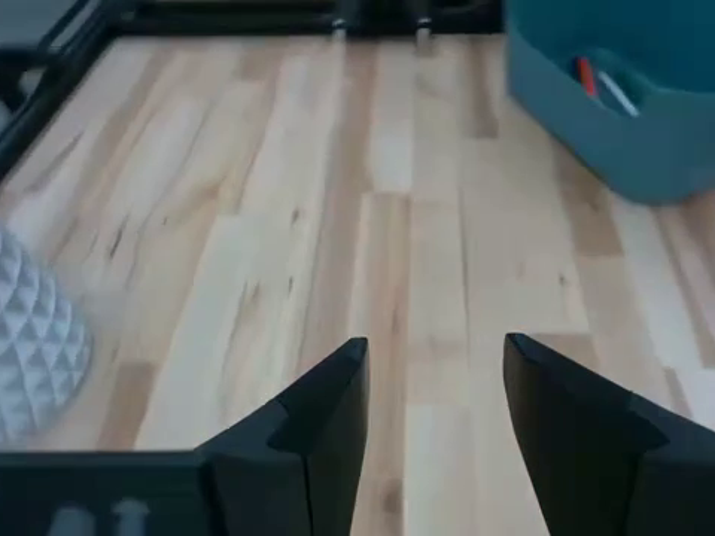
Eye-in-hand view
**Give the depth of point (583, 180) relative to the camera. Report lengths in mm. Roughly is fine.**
443 mm

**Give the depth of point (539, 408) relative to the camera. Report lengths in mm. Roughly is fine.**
83 mm

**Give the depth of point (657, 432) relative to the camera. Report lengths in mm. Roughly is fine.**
59 mm

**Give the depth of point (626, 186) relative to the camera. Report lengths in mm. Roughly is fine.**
412 mm

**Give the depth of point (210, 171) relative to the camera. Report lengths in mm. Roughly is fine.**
490 mm

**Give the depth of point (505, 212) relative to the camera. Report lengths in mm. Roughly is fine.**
426 mm

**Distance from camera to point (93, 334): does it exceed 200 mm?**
yes

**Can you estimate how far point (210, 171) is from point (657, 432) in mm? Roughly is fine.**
482 mm

